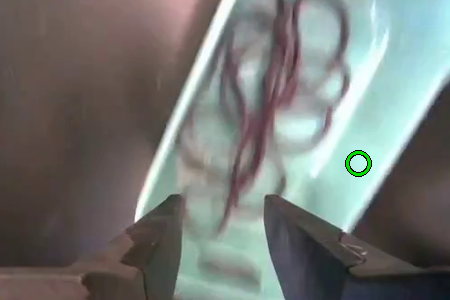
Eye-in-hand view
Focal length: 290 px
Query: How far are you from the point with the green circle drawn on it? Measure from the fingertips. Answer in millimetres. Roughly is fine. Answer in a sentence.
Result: Right now, the point with the green circle drawn on it is 98 mm from the gripper tips.
